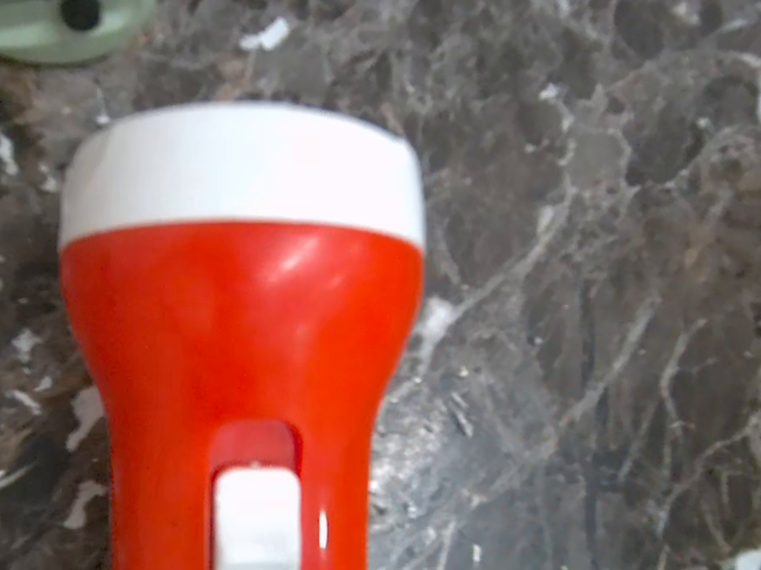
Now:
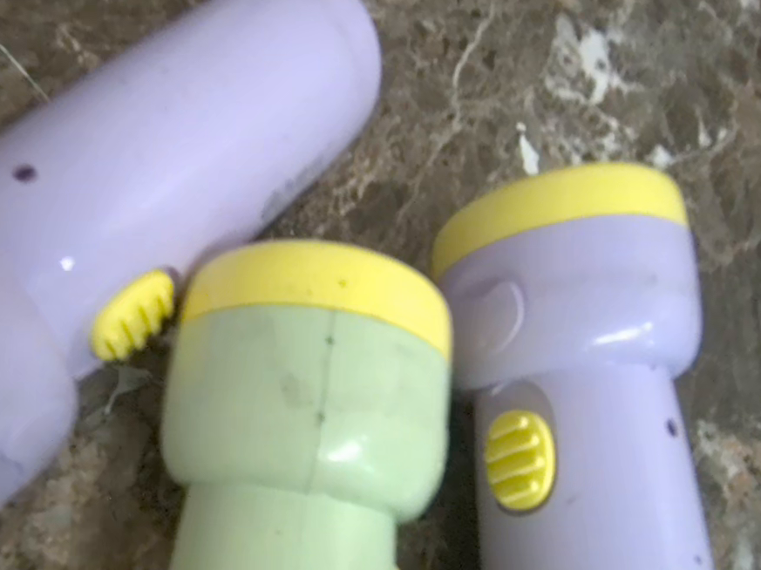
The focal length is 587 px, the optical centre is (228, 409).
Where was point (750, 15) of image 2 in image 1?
out of view
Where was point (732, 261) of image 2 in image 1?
out of view
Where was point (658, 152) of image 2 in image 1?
out of view
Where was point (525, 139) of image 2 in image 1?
out of view
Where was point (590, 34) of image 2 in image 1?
out of view
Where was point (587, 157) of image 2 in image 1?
out of view
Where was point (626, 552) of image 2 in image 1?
out of view
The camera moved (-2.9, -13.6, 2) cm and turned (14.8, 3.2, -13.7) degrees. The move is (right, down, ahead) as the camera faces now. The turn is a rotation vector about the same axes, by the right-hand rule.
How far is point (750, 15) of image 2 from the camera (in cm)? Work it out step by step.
Same point in image 1: out of view, so can't triangulate
Estimated depth ≈ 20.5 cm
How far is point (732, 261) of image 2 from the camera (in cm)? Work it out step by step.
Same point in image 1: out of view, so can't triangulate
Estimated depth ≈ 17.1 cm
